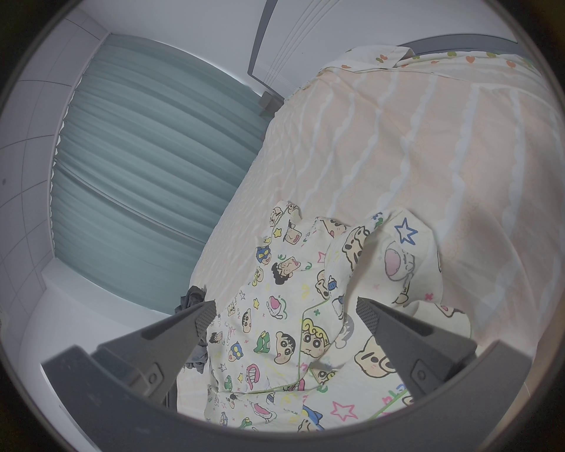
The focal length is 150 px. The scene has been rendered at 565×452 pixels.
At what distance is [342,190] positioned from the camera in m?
0.237

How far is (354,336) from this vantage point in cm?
13.5

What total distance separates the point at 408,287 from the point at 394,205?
9.7cm

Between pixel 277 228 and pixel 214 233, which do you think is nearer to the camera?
pixel 277 228

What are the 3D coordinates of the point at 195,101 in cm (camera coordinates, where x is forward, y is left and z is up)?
(107.1, 82.6, 117.6)

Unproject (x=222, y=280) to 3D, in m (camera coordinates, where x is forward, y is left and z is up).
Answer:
(0.567, 0.241, -0.216)

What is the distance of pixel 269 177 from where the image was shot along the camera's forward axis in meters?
0.572

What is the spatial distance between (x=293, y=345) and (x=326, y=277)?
11.4cm

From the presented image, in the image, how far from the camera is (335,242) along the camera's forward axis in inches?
7.74

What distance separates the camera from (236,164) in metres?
1.482

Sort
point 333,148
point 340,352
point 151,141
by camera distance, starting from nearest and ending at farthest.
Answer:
point 340,352 → point 333,148 → point 151,141

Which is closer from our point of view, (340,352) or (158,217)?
(340,352)

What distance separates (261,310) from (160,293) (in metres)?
2.403

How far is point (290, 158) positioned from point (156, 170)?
1539 millimetres

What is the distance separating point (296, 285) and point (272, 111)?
1.504 metres

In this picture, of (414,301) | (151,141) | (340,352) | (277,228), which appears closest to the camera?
(414,301)

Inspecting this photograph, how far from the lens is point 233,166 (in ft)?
4.861

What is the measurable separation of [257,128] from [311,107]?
1.328 metres

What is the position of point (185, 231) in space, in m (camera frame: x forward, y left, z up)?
(1.576, 1.117, -0.061)

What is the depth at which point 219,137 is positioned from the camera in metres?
1.311

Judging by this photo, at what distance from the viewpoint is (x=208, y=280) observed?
776mm

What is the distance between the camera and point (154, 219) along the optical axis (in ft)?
4.529

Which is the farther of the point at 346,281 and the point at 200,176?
the point at 200,176
